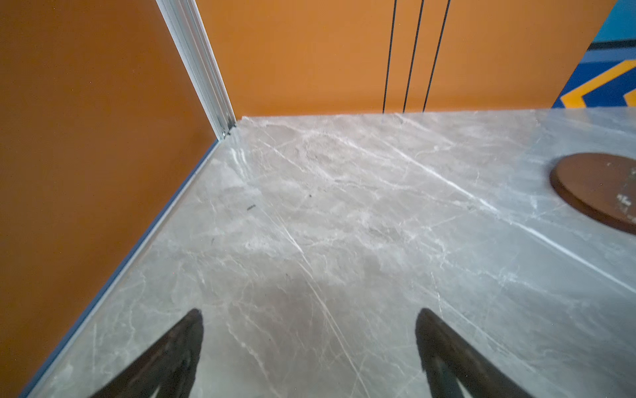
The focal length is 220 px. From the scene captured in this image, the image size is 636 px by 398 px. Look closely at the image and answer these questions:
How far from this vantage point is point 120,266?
0.911 ft

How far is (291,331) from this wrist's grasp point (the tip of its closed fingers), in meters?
0.112

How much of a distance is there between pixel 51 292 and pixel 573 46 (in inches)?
28.08

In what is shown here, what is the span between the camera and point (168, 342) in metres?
0.075

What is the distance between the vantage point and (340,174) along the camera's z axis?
312 mm

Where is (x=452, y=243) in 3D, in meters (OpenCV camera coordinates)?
(0.142, 0.046, 0.223)

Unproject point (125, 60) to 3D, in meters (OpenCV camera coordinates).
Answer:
(-0.244, -0.166, 0.294)

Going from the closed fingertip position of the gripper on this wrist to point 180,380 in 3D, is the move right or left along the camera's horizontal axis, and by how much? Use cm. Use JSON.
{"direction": "left", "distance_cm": 4.3}

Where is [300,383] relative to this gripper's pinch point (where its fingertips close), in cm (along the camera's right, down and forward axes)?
(-0.7, 7.9, 7.1)

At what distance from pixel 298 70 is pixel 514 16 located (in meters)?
0.328

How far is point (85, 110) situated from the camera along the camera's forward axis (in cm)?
25.1

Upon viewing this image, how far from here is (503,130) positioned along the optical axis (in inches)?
13.22

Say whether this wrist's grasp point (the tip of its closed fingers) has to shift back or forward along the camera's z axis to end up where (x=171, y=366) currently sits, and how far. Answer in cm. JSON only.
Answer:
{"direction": "back", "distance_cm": 2.6}

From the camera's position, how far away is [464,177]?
0.917ft

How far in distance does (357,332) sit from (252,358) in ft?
0.286

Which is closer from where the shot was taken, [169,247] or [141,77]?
[169,247]

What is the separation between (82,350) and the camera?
199mm

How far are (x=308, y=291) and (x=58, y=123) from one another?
0.985ft

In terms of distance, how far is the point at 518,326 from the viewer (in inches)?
6.77

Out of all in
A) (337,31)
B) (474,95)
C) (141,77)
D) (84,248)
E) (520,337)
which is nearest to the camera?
(520,337)

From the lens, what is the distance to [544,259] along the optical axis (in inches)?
7.96

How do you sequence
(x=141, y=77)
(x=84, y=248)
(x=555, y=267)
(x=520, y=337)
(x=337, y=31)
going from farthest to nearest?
(x=337, y=31), (x=141, y=77), (x=84, y=248), (x=555, y=267), (x=520, y=337)

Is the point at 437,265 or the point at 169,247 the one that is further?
the point at 169,247

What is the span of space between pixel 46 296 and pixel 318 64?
0.454 meters

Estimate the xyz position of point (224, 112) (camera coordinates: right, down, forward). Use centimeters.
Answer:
(-18.6, -16.5, 48.2)

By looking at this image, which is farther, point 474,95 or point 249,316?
point 474,95
